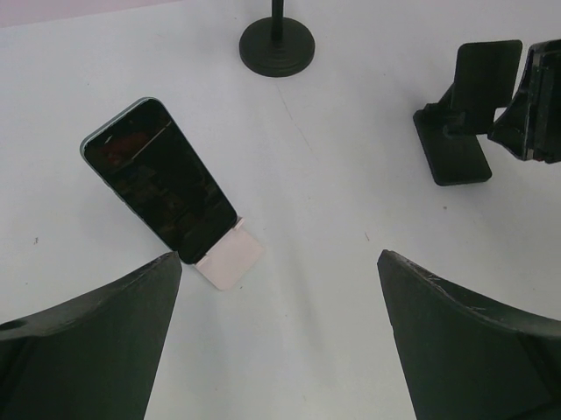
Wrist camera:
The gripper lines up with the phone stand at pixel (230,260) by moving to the left.
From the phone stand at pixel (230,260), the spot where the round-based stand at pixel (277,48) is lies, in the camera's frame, 5.0 centimetres right, 29.0 centimetres up and 11.4 centimetres forward.
